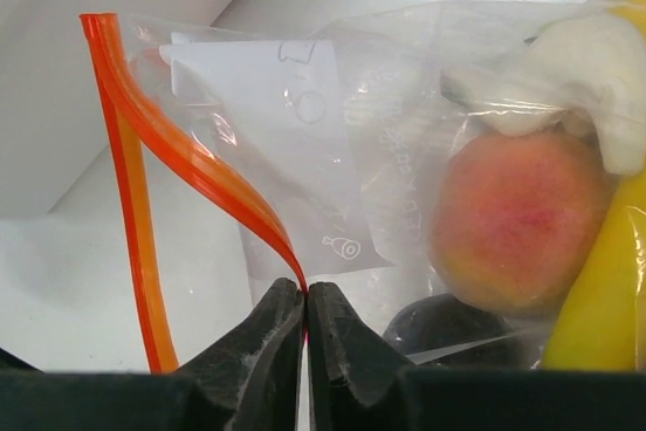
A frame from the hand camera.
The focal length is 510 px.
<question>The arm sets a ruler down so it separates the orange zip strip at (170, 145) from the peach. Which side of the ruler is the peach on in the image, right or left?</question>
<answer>Right.</answer>
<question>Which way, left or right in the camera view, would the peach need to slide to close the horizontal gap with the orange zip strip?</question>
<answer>Left.</answer>
